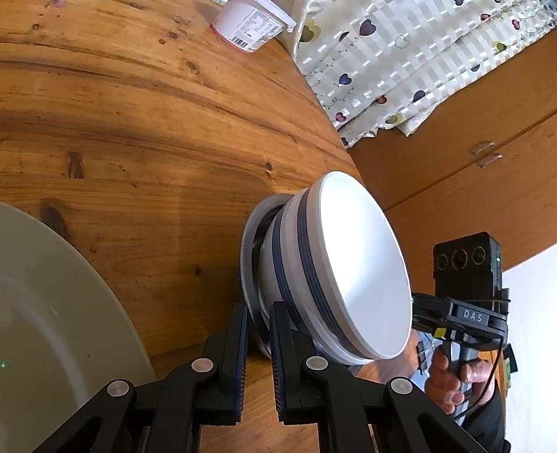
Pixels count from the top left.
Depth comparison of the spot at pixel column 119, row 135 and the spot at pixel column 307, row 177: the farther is the spot at pixel column 307, row 177.
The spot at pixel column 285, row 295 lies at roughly 120mm from the camera.
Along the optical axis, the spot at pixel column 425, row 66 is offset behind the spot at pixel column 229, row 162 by 524mm.
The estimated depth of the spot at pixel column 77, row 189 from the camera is 117mm.
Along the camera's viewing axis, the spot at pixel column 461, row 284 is 242mm out.
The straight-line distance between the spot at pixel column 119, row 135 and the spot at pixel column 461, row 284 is 336mm.
